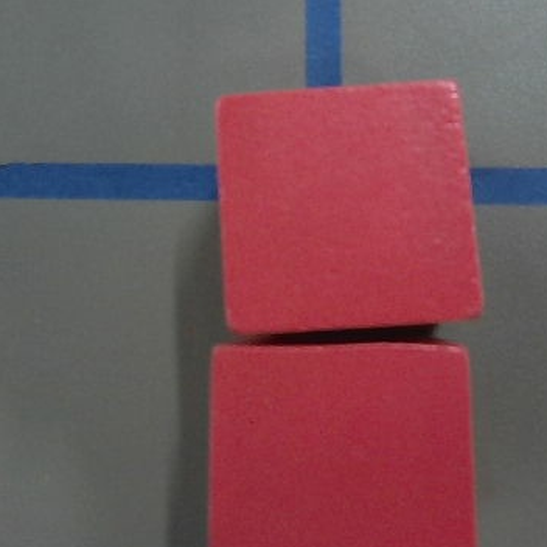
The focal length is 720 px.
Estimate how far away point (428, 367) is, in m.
0.140
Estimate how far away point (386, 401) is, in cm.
14.0
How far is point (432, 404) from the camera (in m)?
0.139
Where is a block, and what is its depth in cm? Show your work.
Position in the image: (348, 215)
Opposite edges: (221, 216), (471, 199)
Span in the image = √((471 - 221)² + (216 - 199)²) = 251 px
Actual span ≈ 5.1 cm
Distance = focal length · actual span / span in the image = 720 · 5.1 / 251 = 14.6 cm
